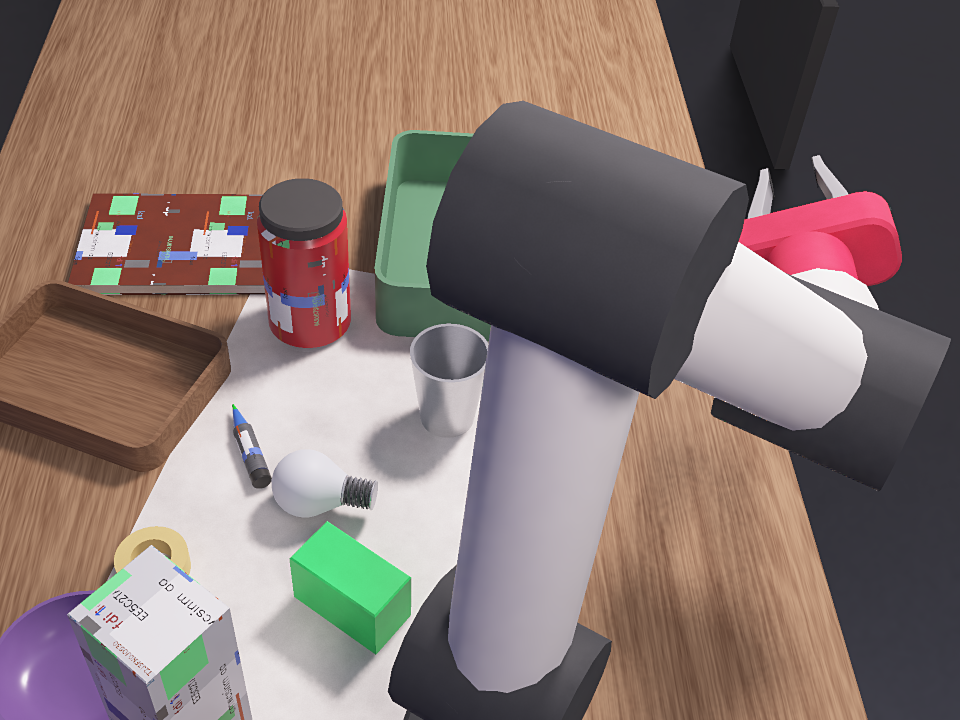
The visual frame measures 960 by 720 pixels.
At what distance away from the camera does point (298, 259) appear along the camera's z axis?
1.005m

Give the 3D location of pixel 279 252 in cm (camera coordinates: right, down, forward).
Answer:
(-17.7, -9.5, 100.4)

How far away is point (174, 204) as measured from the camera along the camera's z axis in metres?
1.211

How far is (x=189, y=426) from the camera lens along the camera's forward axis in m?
1.018

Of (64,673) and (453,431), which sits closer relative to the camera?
(64,673)

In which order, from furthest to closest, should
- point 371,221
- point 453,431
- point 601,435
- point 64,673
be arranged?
point 371,221, point 453,431, point 64,673, point 601,435

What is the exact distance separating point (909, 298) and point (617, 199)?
2.335 metres

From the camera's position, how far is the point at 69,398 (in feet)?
3.388

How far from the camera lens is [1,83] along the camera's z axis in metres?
2.991

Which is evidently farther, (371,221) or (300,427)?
(371,221)

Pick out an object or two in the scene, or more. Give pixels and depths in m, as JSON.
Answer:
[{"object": "bulb", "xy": [318, 485], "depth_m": 0.925}, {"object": "book", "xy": [170, 245], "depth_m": 1.166}]

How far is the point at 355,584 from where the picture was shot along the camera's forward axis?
85.2 cm

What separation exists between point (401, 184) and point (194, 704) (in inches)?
27.88

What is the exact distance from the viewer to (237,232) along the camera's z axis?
1185 millimetres

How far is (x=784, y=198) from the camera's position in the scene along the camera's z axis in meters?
2.828

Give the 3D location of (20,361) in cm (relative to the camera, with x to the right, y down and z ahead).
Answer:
(-42.8, 0.1, 106.0)

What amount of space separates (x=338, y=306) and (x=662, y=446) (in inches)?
12.88

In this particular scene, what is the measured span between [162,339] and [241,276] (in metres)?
0.104
